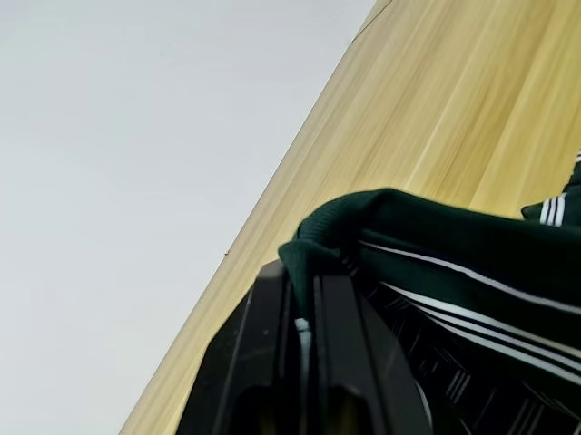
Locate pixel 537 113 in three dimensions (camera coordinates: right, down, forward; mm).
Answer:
(197, -98, 221)

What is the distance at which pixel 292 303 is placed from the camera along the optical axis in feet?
0.23

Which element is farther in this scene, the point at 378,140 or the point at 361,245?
the point at 378,140

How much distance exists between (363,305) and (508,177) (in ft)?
0.73

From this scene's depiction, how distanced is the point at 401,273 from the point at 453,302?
0.02m

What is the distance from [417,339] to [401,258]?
6.8 centimetres

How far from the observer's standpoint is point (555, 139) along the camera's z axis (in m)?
0.20

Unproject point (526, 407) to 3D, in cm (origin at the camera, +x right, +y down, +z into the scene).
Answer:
(10.8, 8.1, 12.6)

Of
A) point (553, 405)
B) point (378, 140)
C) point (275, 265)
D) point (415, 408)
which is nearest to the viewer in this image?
point (415, 408)

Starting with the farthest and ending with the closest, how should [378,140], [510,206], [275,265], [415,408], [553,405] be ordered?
[378,140], [510,206], [553,405], [275,265], [415,408]

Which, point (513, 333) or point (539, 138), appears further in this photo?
point (539, 138)

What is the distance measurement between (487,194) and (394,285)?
182 mm

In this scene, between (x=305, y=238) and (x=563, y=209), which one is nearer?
(x=305, y=238)

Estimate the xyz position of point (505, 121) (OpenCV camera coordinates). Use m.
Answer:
(0.185, -0.100, 0.242)

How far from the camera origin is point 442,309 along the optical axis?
9.6cm

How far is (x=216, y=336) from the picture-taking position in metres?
0.06

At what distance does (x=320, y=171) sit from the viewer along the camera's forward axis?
0.52m

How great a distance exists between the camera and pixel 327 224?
8.4cm

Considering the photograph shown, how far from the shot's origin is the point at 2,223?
1.985ft

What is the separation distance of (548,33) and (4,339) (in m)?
1.08

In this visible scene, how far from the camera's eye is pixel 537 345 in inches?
3.91

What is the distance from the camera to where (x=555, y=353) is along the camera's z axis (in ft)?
0.32

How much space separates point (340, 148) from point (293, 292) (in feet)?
1.55
